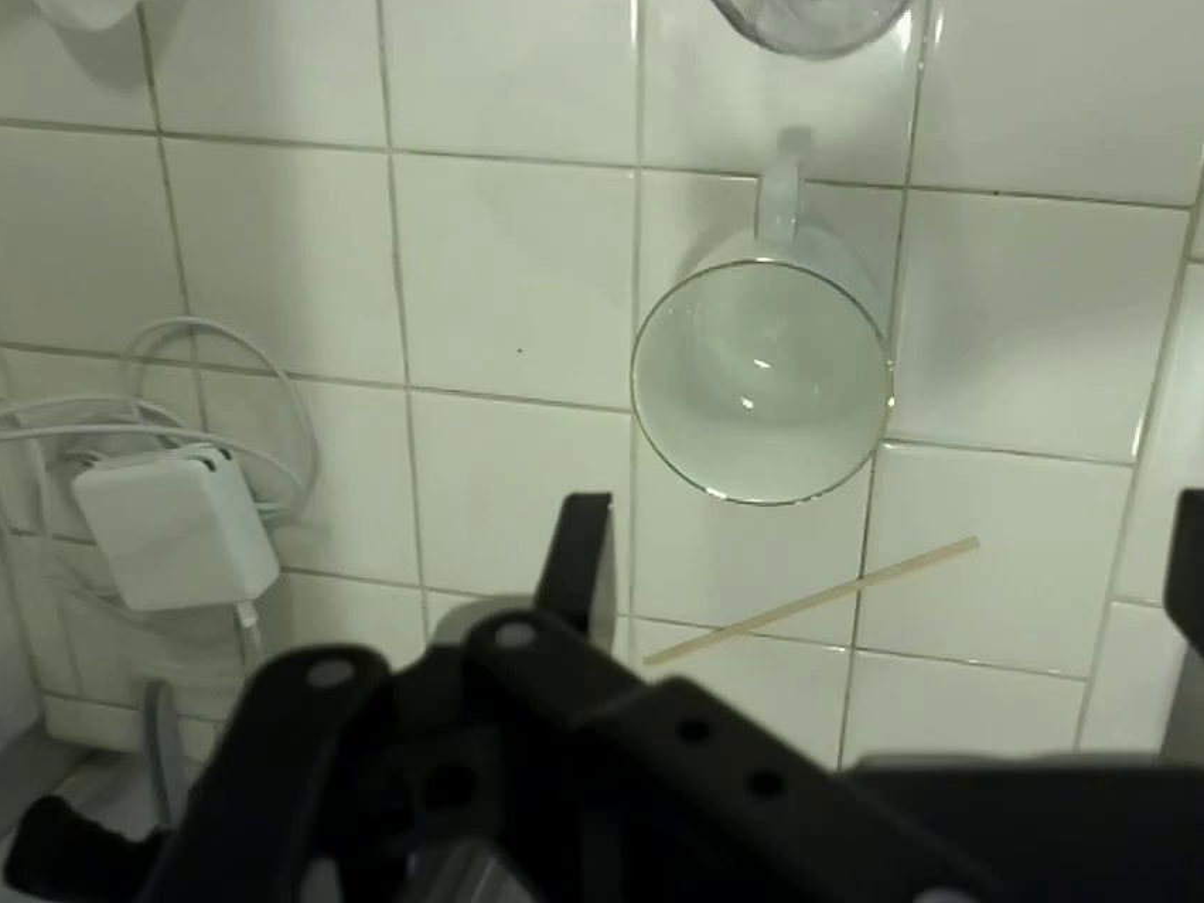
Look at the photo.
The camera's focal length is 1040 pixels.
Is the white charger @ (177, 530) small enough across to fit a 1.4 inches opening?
no
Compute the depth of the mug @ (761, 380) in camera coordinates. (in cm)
Approximately 38 centimetres.
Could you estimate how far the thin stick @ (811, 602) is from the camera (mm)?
I'd estimate 494 millimetres.
